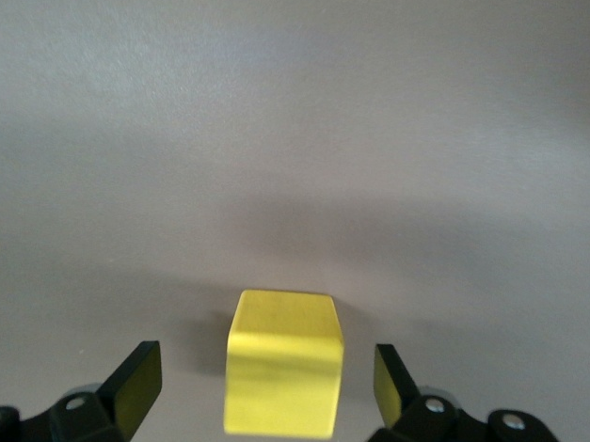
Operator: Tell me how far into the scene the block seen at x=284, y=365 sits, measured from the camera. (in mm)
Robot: 155 millimetres
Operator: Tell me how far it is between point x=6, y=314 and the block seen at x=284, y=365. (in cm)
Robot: 16.6 centimetres
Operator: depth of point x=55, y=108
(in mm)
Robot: 180 millimetres
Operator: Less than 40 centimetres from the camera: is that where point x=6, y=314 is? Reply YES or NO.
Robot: YES
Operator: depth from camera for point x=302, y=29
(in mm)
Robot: 172 millimetres
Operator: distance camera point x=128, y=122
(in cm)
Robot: 18.1 centimetres
